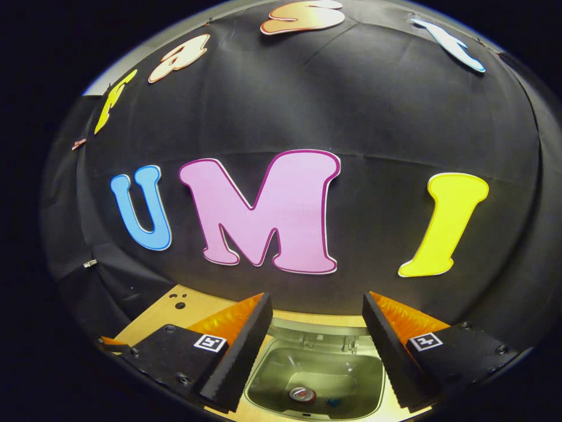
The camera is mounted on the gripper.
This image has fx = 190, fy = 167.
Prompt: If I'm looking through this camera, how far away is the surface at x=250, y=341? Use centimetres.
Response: 8.2

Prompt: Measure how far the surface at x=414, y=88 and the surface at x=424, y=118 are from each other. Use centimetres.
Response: 7.2

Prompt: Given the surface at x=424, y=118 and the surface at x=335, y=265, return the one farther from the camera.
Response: surface at x=335, y=265

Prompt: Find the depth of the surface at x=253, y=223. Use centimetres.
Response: 39.4

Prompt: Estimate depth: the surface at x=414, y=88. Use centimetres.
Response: 19.7

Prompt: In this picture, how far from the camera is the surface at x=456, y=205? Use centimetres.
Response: 24.5

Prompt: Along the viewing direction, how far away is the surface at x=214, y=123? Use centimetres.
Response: 33.2

